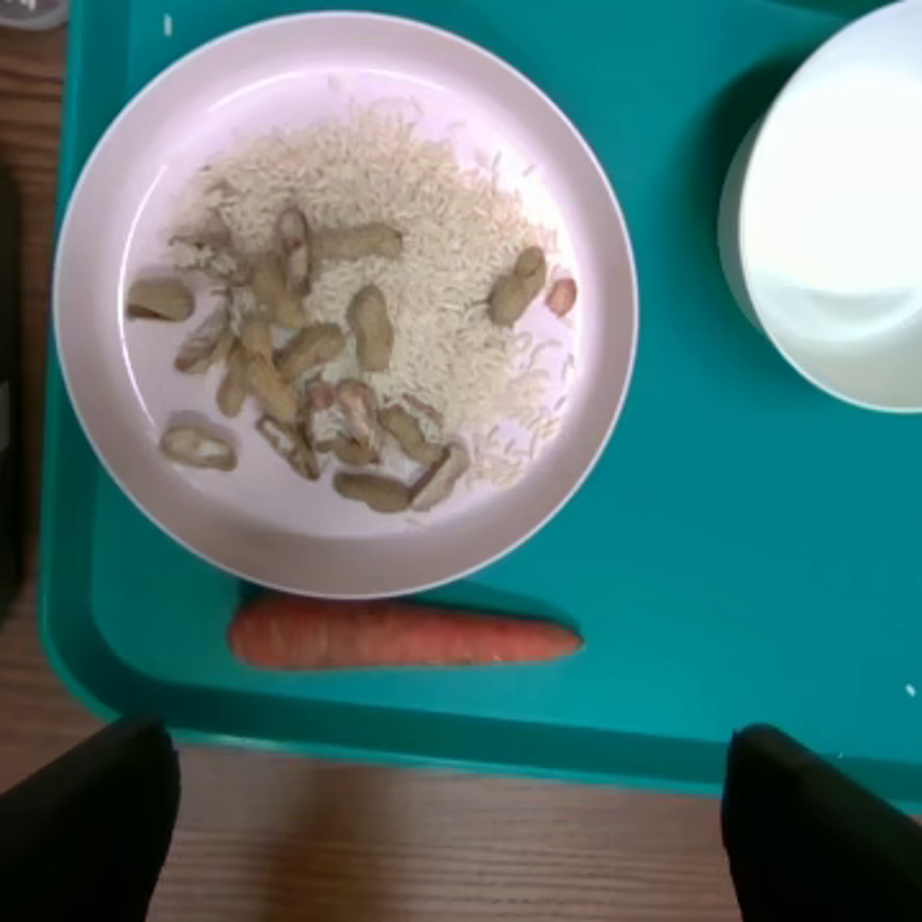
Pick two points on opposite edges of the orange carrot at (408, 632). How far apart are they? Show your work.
True size: about 12.5 cm
Endpoints: (229, 632), (572, 632)
Size in pixels = 572 - 229 = 343 px
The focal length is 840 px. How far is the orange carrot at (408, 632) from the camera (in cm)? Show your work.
Depth = focal length * true size / size in pixels = 840 * 12.5 / 343 = 30.6 cm
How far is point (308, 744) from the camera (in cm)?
31.7
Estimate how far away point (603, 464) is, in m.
0.309
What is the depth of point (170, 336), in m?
0.276
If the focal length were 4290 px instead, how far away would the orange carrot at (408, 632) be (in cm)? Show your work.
Depth = focal length * true size / size in pixels = 4290 * 12.5 / 343 = 156.3 cm
